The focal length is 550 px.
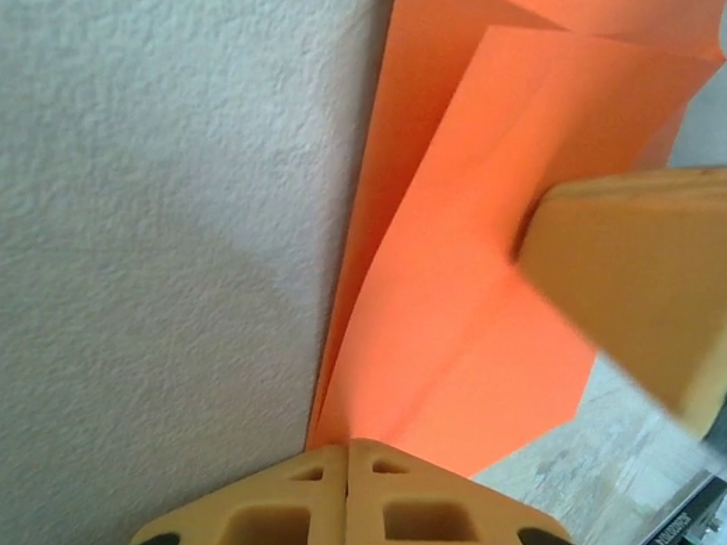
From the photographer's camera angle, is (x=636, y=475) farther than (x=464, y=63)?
Yes

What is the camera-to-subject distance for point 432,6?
0.216 ft

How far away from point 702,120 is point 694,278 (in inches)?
3.08

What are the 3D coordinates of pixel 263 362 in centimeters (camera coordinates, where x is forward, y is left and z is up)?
(7.3, 1.4, -1.2)

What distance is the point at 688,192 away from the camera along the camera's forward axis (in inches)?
3.42

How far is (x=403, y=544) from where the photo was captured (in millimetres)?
61

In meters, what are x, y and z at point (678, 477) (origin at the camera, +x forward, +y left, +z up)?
(0.319, -0.180, -0.117)

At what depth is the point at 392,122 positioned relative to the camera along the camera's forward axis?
0.069m

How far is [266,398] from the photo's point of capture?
0.076m

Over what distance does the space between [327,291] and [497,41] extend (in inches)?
1.63

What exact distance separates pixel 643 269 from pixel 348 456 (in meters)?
0.053

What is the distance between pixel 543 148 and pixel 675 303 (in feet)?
0.105

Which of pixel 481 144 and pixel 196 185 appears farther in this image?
pixel 481 144

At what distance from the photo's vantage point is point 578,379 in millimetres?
148

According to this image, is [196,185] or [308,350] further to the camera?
[308,350]

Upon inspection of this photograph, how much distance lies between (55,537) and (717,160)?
17.4 cm

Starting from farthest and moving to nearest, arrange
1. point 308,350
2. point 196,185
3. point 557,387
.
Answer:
point 557,387, point 308,350, point 196,185

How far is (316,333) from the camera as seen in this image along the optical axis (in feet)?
0.254

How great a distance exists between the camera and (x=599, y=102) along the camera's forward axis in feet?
0.321

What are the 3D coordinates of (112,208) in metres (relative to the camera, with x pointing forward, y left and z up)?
(0.052, 0.025, 0.006)

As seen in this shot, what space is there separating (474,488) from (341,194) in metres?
0.043

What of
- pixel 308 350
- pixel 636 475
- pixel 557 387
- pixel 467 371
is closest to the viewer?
pixel 308 350

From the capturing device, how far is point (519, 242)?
10.1 cm
